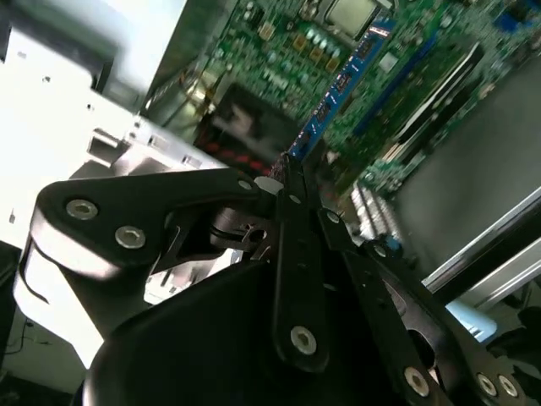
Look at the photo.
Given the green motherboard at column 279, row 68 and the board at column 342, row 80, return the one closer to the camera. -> board
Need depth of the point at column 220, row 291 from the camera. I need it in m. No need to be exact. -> 0.08
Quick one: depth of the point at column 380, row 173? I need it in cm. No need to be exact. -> 37
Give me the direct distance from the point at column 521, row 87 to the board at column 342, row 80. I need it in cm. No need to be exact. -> 23
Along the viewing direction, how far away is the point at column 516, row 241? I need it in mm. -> 220
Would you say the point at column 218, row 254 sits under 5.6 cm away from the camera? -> no
